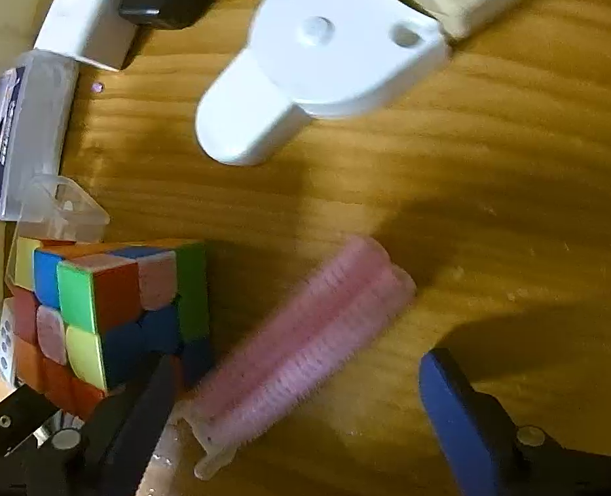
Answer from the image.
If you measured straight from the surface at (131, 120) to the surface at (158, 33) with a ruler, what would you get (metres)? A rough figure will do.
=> Estimated: 0.04 metres.
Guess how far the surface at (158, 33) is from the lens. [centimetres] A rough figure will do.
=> Somewhere near 16 centimetres.
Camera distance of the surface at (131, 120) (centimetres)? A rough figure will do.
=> Depth: 16 centimetres.
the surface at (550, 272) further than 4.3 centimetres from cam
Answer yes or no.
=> yes
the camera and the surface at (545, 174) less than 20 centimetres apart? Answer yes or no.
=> yes
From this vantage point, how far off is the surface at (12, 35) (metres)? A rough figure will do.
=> Somewhere near 0.17 metres.
